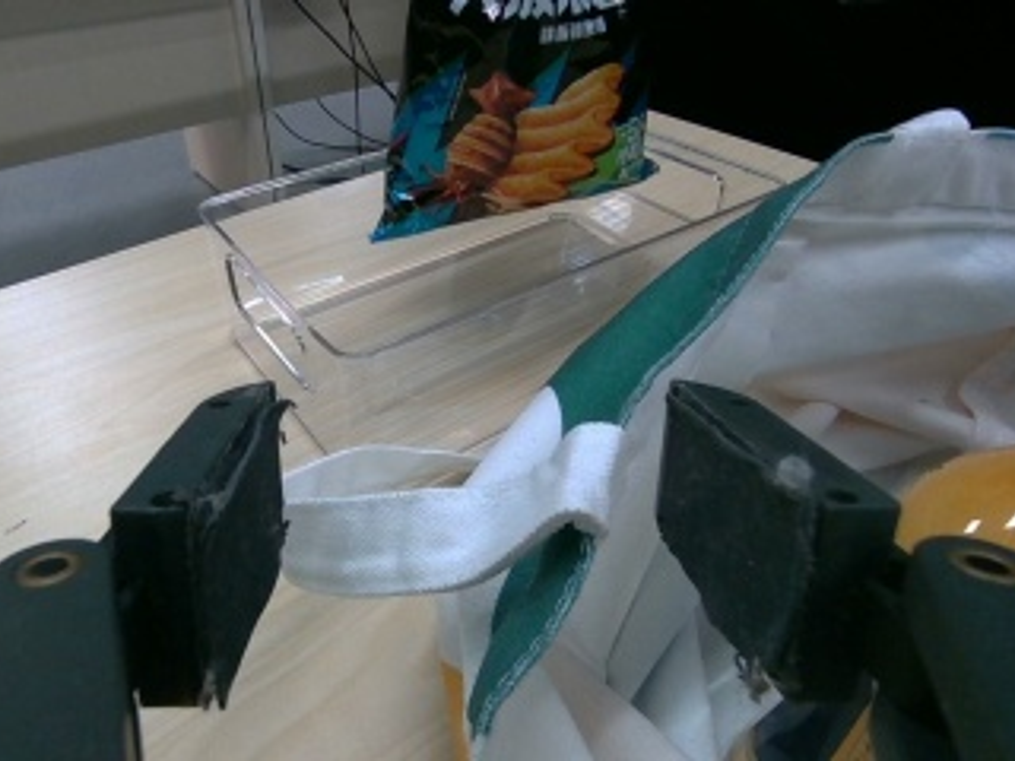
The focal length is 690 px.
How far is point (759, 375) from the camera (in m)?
0.260
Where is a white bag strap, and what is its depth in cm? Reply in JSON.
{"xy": [398, 540], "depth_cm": 15.7}
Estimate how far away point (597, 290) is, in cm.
40.7
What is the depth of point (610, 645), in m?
0.209
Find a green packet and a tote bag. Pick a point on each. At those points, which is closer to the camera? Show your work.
Green packet: at (518, 128), depth ≈ 33.8 cm
Tote bag: at (880, 305), depth ≈ 24.7 cm
Compare the depths: 24.7 < 33.8
Answer: tote bag
